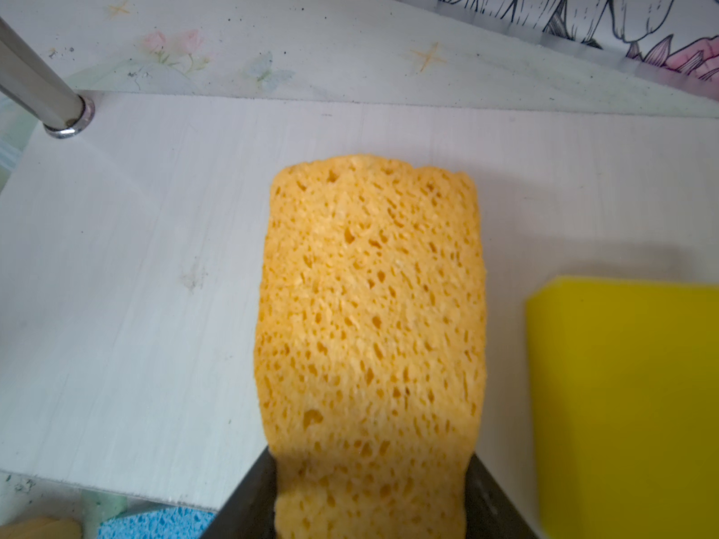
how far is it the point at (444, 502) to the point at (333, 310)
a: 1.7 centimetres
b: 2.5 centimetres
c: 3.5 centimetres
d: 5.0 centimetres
d
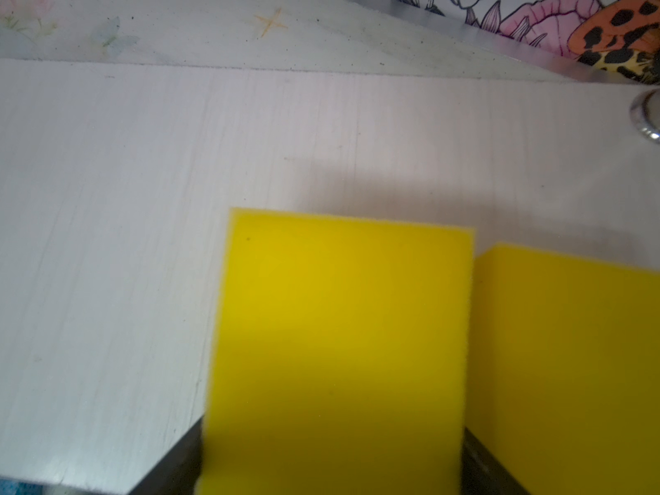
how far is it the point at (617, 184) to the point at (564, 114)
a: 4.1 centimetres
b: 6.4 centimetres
a
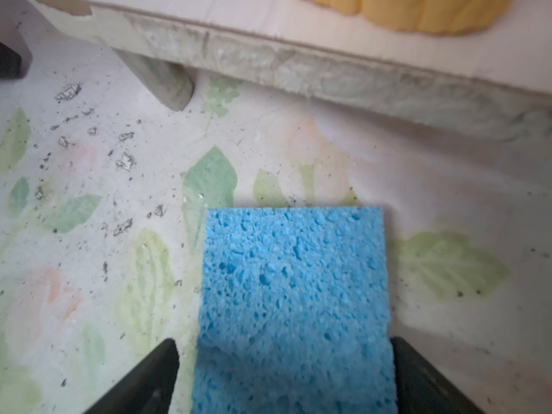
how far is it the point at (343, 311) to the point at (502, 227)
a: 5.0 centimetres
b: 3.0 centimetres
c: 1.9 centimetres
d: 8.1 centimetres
d
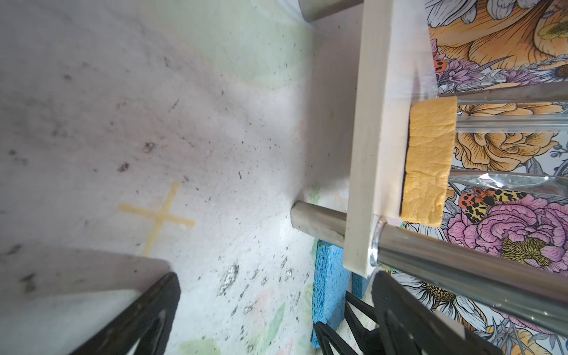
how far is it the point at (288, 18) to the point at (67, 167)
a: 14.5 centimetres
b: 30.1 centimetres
a
